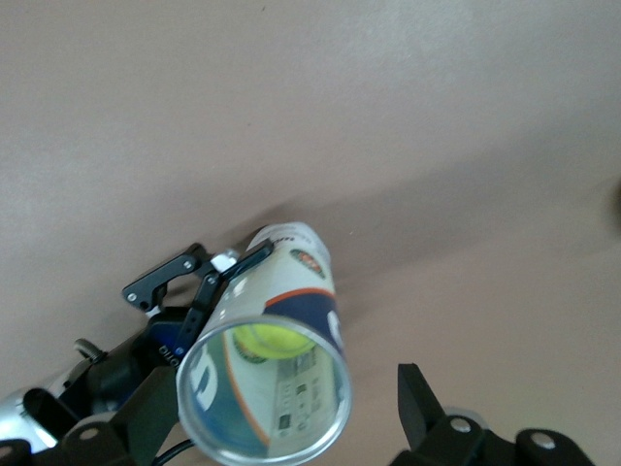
**Question:** Estimate the real-world distance between the spot at pixel column 547, row 284 and the spot at pixel column 252, row 369. Round it.
**Answer:** 13 inches

**Question:** Guess how far the spot at pixel column 252, row 369 is from the lens. Round it.
**Answer:** 9 inches

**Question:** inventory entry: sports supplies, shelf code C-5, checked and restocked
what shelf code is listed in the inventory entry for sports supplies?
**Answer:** the shelf code is C-5.

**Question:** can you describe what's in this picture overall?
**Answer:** a black robot gripper is holding a cylindrical can with a yellow-green tennis ball inside it. the dark jaws of the camera's own gripper poke in along the bottom edge. behind it all is a plain beige-grey surface with some soft shadows.

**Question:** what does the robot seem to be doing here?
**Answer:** holding or handling a tennis ball can

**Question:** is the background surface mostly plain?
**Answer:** yes, it's mostly plain with a few shadows.

**Question:** What's the camera depth reading for the yellow-green felt tennis ball located at column 262, row 340? Round it.
**Answer:** 10 inches

